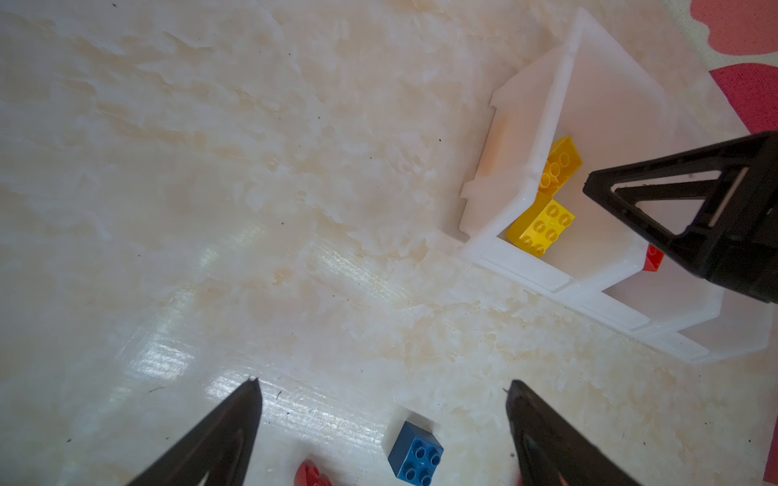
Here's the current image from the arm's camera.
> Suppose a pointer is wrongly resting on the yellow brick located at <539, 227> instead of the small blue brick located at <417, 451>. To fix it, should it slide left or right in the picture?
left
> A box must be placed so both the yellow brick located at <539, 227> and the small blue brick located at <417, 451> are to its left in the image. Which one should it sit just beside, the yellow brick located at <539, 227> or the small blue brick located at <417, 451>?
the yellow brick
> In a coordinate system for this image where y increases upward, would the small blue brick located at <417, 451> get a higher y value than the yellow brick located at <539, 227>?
no
